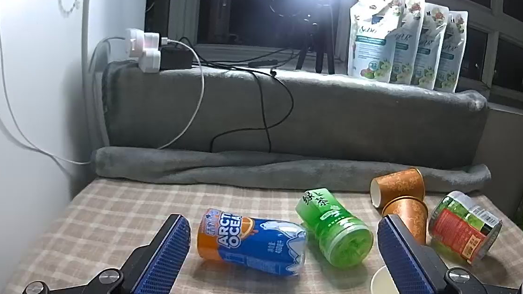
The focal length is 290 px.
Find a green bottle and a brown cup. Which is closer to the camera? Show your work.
Green bottle: pixel (342, 235), depth ≈ 31.7 cm
Brown cup: pixel (412, 210), depth ≈ 36.3 cm
Depths: 31.7 < 36.3
Answer: green bottle
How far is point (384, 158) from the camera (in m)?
0.561
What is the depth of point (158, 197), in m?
0.442
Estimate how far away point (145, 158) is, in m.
0.477
